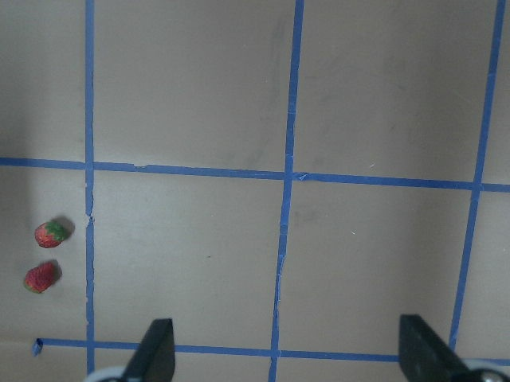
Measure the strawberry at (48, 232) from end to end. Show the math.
Actual size ~ 3.0 cm
Edge pixels: (42, 224), (58, 244)
Size in pixels = sqrt((58 - 42)**2 + (244 - 224)**2) = 26 px
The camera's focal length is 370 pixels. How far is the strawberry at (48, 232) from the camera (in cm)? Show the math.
Depth = focal length * actual size / size in pixels = 370 * 3.0 / 26 = 42.7 cm
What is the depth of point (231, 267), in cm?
47.4
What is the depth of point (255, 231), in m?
0.467
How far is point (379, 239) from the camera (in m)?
0.470
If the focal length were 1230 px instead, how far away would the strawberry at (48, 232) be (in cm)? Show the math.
Depth = focal length * actual size / size in pixels = 1230 * 3.0 / 26 = 141.9 cm
